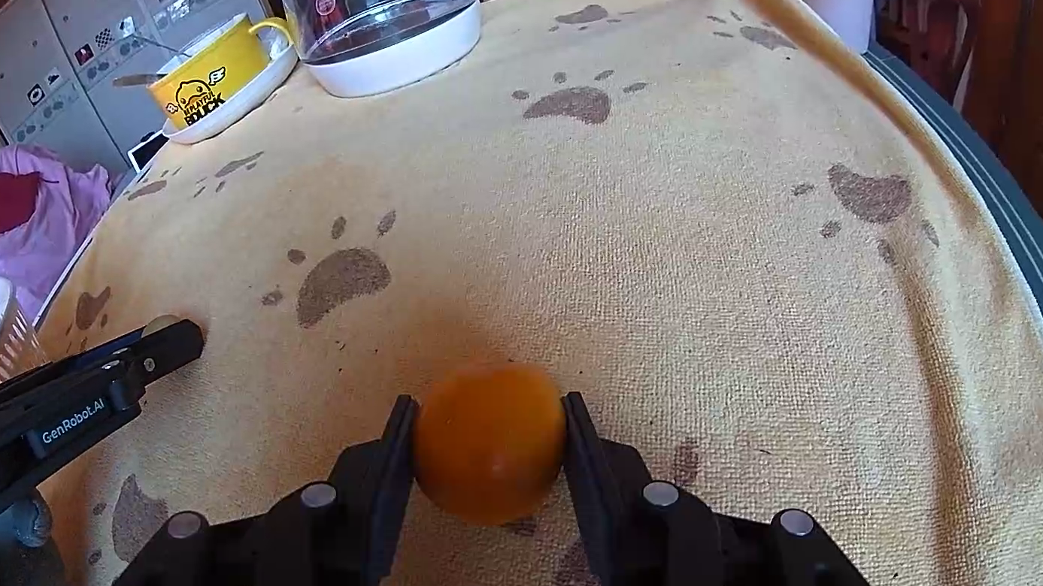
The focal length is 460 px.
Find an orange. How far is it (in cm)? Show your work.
Pixel: (490, 425)
Opposite edges: (413, 444), (563, 444)
Apparent size = 563 - 413 = 150 px
Physical size ≈ 3.4 cm
Depth = focal length × physical size / apparent size = 460 × 3.4 / 150 = 10.4 cm
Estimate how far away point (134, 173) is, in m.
1.726
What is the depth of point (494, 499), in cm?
9.6
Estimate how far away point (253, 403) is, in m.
0.159
